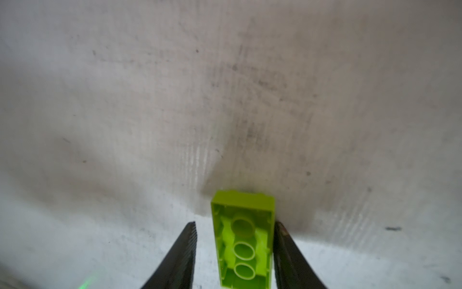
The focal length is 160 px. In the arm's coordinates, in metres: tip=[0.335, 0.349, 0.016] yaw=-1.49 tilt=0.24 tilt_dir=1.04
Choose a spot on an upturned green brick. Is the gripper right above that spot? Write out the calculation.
Upturned green brick: pixel (243, 250)
Spot straight below the gripper: (236, 233)
Gap right in the image ≈ 0.006 m
Gap up in the image ≈ -0.005 m
Image right, in the arm's axes = (cos(yaw), sin(yaw)) = (cos(-1.49), sin(-1.49)) = (0.081, -0.997)
Image up, in the arm's axes = (-sin(yaw), cos(yaw)) = (0.997, 0.081)
Move = gap right × image right + gap up × image up = 0.006 × (0.081, -0.997) + (-0.005) × (0.997, 0.081) = (-0.004, -0.006) m
Goal = tip + move = (0.335, 0.349) + (-0.004, -0.006) = (0.331, 0.343) m
Length of the move = √((-0.004)² + (-0.006)²) = 0.007 m
Lined up (within 0.02 m)? 0.007 < 0.02, so yes
